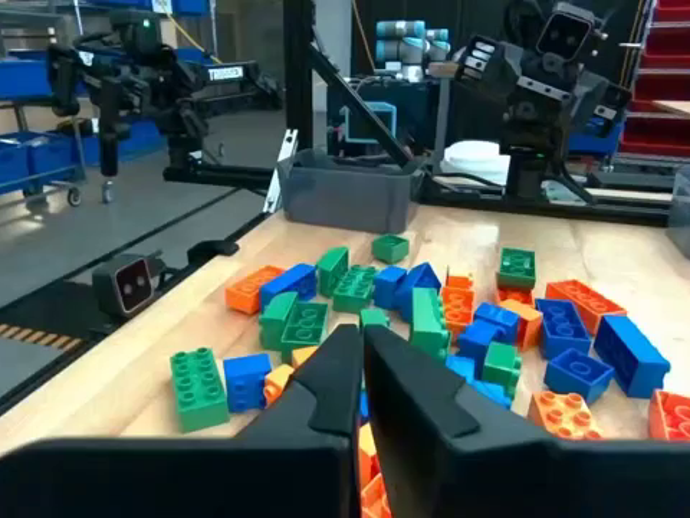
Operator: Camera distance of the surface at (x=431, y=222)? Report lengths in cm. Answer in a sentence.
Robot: I'd say 66.7 centimeters.
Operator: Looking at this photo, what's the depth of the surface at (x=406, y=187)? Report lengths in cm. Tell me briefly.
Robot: Approximately 61.0 centimeters.
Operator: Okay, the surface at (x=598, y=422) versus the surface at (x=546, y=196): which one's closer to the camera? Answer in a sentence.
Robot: The surface at (x=598, y=422) is in front.
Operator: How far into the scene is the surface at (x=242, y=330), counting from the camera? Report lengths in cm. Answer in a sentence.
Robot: I'd estimate 40.2 centimeters.
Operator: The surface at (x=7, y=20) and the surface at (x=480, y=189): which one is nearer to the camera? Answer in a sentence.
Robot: It looks like the surface at (x=480, y=189) is nearer.
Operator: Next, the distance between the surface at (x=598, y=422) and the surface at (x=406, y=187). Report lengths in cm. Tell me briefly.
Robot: Estimated: 36.8 centimeters.
